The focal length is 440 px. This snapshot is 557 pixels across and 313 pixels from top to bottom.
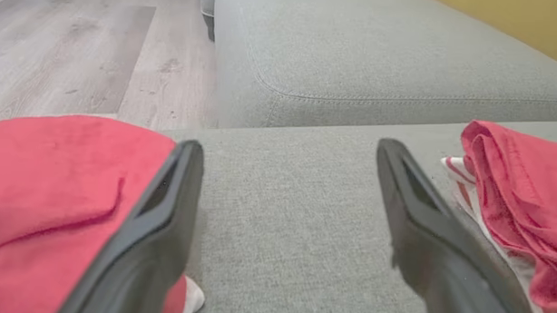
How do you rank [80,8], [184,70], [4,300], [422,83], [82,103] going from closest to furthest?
1. [4,300]
2. [422,83]
3. [82,103]
4. [184,70]
5. [80,8]

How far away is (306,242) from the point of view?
0.24m

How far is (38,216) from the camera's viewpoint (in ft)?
0.60

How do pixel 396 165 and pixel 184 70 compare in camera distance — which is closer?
pixel 396 165

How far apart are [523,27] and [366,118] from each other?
0.53 meters

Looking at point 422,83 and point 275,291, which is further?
point 422,83

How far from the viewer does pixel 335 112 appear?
546 millimetres

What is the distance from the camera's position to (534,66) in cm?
65.9

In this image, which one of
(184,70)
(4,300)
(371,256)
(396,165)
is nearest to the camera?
(396,165)

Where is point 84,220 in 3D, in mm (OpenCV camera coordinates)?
(-86, 28, 201)

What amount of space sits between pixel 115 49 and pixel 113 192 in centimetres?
147.6

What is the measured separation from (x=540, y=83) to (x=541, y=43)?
25.8 centimetres

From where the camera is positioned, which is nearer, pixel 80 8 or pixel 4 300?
pixel 4 300

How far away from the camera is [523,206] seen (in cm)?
20.7

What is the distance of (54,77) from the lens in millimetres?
1311

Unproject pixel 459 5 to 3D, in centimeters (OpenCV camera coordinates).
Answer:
(45.7, -37.9, 107.6)

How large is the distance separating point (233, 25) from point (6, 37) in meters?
1.15

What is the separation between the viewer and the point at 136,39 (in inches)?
65.49

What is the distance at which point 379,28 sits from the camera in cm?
70.9

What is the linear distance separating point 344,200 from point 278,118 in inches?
11.10

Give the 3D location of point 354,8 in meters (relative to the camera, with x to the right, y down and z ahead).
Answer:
(0.142, -0.276, 0.805)

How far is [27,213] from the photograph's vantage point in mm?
179

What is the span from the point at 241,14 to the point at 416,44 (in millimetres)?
365
